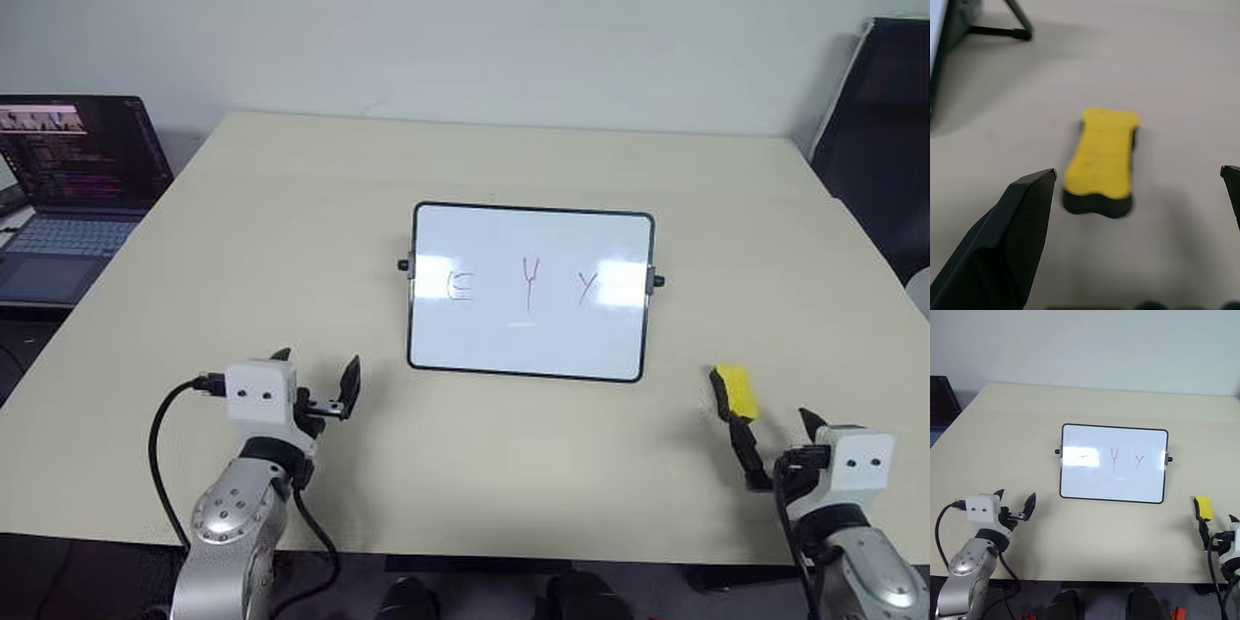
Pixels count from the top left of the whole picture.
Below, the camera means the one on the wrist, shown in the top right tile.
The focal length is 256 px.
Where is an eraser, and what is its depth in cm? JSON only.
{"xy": [1101, 160], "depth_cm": 13.3}
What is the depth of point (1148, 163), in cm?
15.5
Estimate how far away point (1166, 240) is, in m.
0.120
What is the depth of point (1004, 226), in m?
0.062
